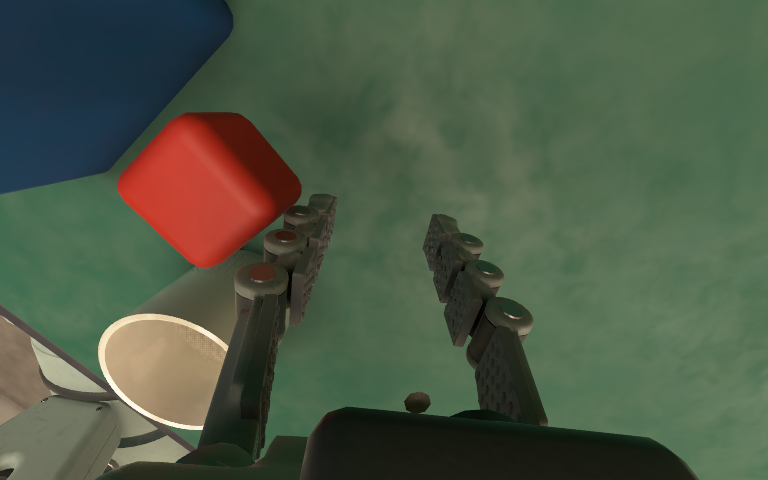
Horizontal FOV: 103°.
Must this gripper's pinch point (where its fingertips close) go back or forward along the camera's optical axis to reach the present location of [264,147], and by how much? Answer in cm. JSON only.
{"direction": "back", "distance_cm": 3.0}

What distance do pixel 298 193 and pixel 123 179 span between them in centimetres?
5.7

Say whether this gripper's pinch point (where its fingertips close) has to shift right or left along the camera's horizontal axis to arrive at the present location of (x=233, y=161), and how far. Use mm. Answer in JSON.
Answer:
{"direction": "left", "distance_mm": 47}

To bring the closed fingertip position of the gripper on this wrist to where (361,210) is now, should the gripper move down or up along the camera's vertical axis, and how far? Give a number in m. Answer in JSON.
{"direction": "up", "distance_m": 0.023}

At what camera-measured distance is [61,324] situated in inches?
12.15

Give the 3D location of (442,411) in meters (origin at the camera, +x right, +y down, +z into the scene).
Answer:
(0.061, 0.179, 0.319)

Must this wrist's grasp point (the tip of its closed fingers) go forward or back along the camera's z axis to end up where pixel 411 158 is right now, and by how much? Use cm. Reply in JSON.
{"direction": "forward", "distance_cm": 7.2}

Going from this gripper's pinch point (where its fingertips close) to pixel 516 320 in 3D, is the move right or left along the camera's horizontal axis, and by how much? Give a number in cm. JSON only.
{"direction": "right", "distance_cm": 4.2}

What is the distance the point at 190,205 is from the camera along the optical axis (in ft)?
0.332

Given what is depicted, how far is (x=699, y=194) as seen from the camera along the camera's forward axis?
0.218 metres

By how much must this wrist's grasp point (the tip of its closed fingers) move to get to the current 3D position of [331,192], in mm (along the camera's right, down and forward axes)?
(-40, -36, 86)

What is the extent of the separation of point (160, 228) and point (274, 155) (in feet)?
0.157

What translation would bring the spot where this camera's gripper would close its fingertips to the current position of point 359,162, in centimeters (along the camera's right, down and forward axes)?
(-1.7, -5.7, 7.6)

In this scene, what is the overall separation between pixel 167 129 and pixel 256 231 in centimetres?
4.0

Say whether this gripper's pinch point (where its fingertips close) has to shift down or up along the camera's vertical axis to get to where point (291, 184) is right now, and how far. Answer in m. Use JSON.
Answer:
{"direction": "up", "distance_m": 0.022}

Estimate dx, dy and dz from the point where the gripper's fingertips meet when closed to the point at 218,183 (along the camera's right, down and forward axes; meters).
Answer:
(-0.052, -0.018, -0.052)

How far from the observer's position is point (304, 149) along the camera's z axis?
224 mm

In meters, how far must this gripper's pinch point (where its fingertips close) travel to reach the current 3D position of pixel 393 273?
0.114

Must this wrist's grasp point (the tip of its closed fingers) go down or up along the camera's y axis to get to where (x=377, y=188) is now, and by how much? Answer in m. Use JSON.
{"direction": "up", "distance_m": 0.039}

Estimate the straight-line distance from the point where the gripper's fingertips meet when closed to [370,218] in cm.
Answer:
9.4
